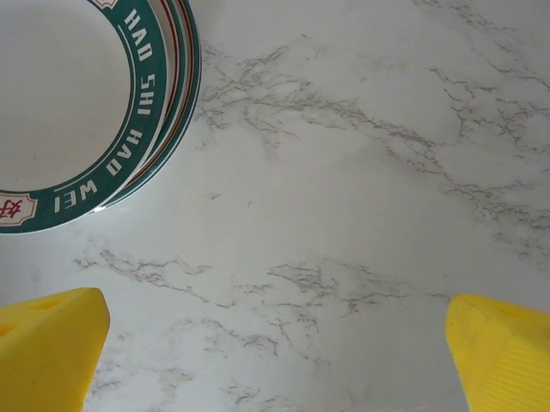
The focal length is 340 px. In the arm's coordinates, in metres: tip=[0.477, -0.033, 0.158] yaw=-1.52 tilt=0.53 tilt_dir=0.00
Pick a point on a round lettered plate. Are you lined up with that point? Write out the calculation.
Round lettered plate: at (82, 62)
Where the gripper would land: (273, 250)
Gap right in the image ≈ -0.123 m
Gap up in the image ≈ 0.122 m
Image right, in the arm's axes = (cos(yaw), sin(yaw)) = (cos(-1.52), sin(-1.52)) = (0.051, -0.999)
Image up, in the arm's axes = (-sin(yaw), cos(yaw)) = (0.999, 0.051)
Move = gap right × image right + gap up × image up = -0.123 × (0.051, -0.999) + 0.122 × (0.999, 0.051) = (0.116, 0.129) m
Goal = tip + move = (0.477, -0.033) + (0.116, 0.129) = (0.593, 0.096) m
Length of the move = √(0.116² + 0.129²) = 0.173 m
Lined up (within 0.02 m)? 0.173 ≥ 0.02, so no
